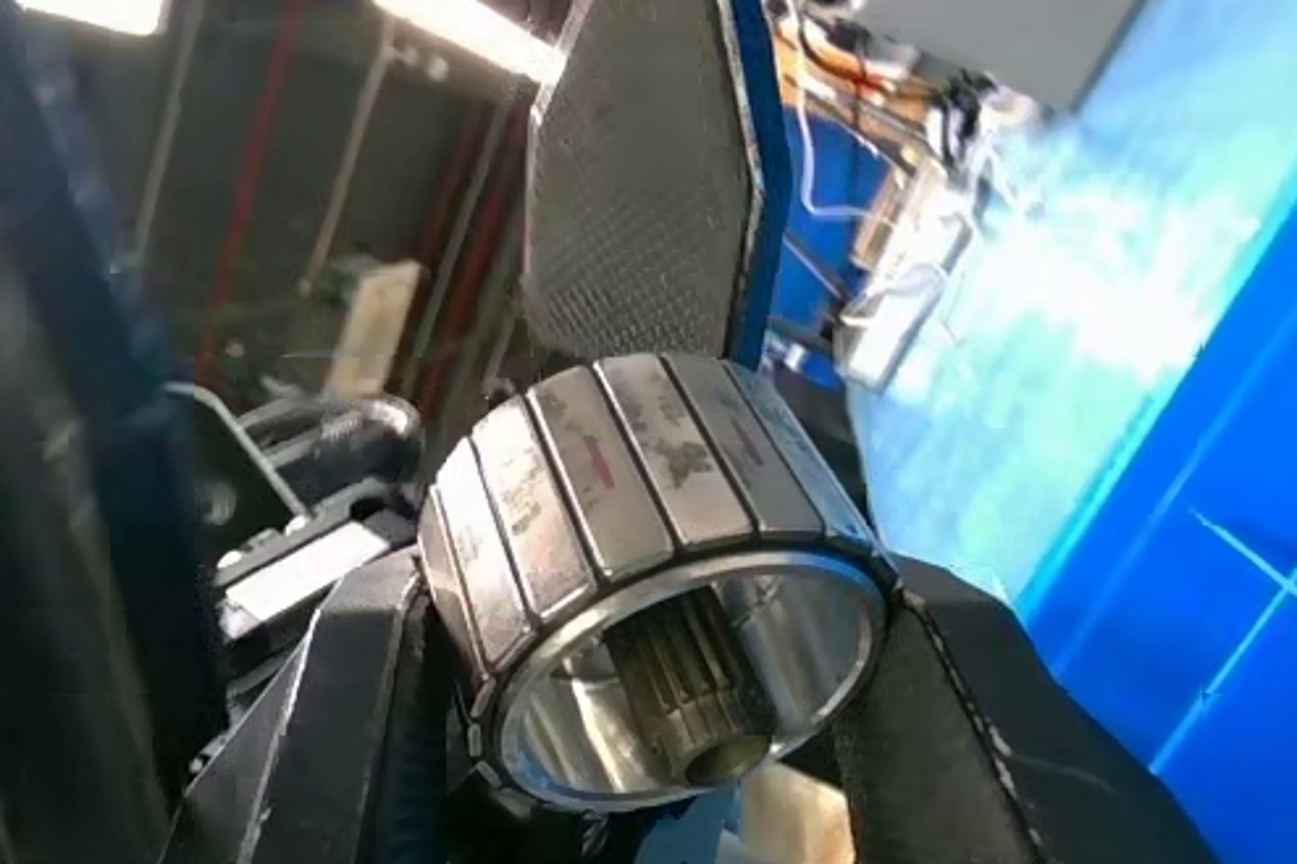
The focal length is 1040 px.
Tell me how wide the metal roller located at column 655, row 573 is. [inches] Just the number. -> 1.2
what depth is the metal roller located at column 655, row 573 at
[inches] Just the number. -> 2.8
